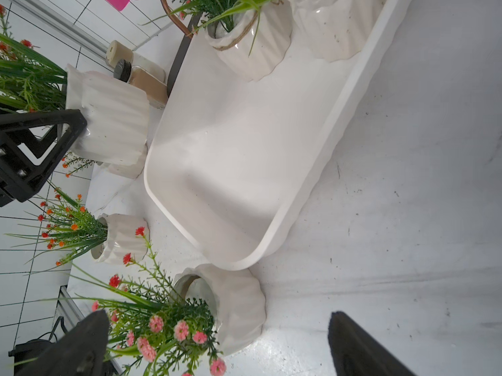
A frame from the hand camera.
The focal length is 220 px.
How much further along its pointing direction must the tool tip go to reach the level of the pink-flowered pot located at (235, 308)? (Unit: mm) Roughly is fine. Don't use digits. ninety millimetres
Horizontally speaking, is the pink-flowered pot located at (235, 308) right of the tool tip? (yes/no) yes
